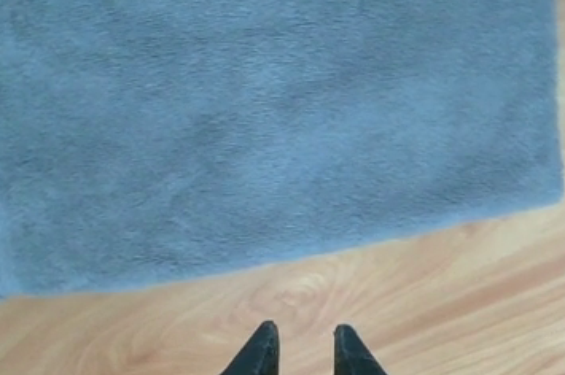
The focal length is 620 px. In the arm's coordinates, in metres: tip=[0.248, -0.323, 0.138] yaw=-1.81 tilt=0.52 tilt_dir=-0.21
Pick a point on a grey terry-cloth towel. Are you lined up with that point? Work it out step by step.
Grey terry-cloth towel: at (99, 80)
Where the gripper would land: (311, 225)
Gap right in the image: about -0.078 m
Gap up in the image: about 0.054 m
Image right, in the arm's axes = (cos(yaw), sin(yaw)) = (cos(-1.81), sin(-1.81)) = (-0.237, -0.972)
Image up, in the arm's axes = (-sin(yaw), cos(yaw)) = (0.972, -0.237)
Move = gap right * image right + gap up * image up = -0.078 * (-0.237, -0.972) + 0.054 * (0.972, -0.237) = (0.071, 0.063) m
Target = tip + move = (0.248, -0.323) + (0.071, 0.063) = (0.319, -0.260) m
Distance to move = sqrt(0.071^2 + 0.063^2) = 0.095 m
Lined up (within 0.02 m)? 0.095 >= 0.02, so no
